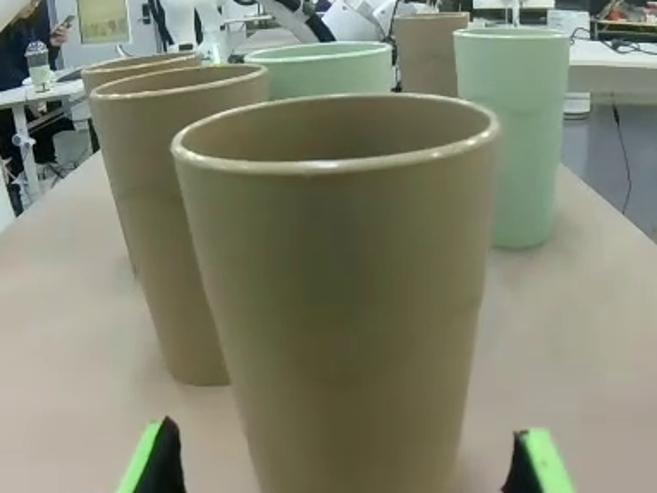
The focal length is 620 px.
The camera is separated from pixel x=650, y=57 by 65.6 inches.
In camera coordinates, pixel x=239, y=378 has a depth of 6.7 inches.
Of pixel x=411, y=255 and pixel x=525, y=383, the shallower in depth is pixel x=411, y=255.
Measured from the camera, pixel x=607, y=370 is 12.3 inches away.
The estimated depth of pixel x=644, y=358 from the camera is 12.5 inches.
